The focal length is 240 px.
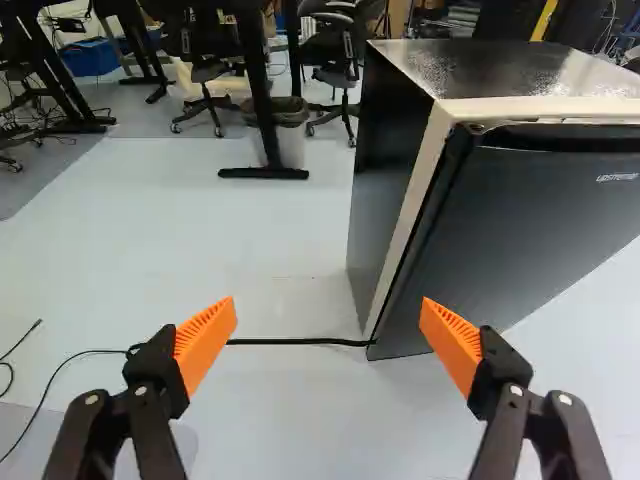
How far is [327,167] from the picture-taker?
63.71 inches

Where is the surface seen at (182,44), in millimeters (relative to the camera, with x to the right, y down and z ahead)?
(-835, -1162, 1326)

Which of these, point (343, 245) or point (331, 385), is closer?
point (331, 385)

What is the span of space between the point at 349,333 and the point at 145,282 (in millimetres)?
921

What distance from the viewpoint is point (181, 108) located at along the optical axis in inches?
90.00

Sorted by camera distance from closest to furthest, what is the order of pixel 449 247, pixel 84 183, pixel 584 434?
pixel 584 434
pixel 449 247
pixel 84 183

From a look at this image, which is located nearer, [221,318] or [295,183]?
[221,318]

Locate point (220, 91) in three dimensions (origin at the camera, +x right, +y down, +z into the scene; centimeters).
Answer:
(-102.8, -148.7, 223.5)

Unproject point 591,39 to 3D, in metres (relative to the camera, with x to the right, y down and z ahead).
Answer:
(3.320, -2.660, 2.804)

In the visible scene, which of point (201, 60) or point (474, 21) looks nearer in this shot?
point (201, 60)

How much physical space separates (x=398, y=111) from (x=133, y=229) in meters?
1.458

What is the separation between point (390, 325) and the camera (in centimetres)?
59.1

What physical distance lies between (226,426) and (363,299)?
579 millimetres

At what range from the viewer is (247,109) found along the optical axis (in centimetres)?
132.4

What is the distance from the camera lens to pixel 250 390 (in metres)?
0.790

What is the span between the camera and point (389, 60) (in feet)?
1.266

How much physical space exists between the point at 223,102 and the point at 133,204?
4.159 ft

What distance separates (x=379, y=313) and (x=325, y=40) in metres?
1.691

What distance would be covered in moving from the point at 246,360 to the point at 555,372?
107.9 centimetres

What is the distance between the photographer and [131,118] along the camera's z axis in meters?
2.170

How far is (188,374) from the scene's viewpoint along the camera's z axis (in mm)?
122

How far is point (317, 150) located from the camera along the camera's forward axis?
1.763 metres

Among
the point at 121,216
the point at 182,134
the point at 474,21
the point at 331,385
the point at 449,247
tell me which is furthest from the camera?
the point at 474,21
